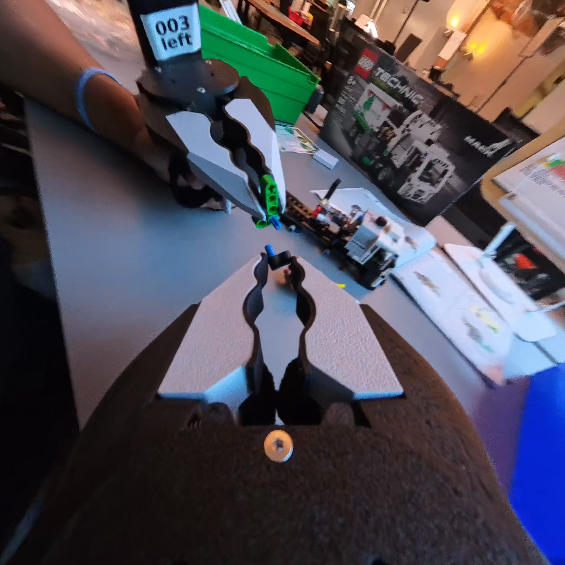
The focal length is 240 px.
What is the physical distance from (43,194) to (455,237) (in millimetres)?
725

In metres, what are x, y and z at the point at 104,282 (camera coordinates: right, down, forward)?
(-0.136, 0.000, 0.181)

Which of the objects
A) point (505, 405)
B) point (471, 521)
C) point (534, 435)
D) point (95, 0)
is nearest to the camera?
point (471, 521)

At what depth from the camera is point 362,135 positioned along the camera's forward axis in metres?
0.54

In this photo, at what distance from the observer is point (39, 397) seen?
143 millimetres

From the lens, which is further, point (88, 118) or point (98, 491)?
point (88, 118)

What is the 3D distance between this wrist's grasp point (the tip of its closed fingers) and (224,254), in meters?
0.11

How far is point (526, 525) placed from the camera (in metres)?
0.18

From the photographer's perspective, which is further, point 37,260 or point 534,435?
point 37,260

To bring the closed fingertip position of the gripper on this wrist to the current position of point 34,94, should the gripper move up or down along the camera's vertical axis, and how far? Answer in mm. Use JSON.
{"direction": "up", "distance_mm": 188}

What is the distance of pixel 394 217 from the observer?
0.47 m

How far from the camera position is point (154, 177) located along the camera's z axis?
27.6 centimetres

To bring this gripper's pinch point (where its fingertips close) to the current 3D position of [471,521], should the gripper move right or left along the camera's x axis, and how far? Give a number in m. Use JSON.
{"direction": "right", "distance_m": 0.033}

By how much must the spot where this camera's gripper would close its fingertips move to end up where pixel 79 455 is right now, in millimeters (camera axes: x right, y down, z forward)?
(-43, 53, -101)

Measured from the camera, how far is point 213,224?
0.27m

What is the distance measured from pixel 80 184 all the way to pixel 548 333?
754 millimetres

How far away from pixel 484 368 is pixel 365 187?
0.40 m

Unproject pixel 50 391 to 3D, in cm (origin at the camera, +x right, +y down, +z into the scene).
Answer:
(-14.3, 6.7, 14.6)

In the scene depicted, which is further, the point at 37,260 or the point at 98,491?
the point at 37,260

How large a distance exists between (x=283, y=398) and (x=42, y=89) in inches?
15.38

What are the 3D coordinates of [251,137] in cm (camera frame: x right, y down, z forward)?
(-2.1, -9.7, 15.9)

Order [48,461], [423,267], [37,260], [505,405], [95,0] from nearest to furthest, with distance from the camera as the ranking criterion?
[48,461], [505,405], [37,260], [423,267], [95,0]

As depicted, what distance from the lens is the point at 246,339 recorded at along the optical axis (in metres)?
0.08

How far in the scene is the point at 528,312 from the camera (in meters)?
0.46

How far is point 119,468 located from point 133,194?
0.874ft

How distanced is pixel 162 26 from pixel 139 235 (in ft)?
0.50

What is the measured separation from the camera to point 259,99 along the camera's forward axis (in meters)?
0.18
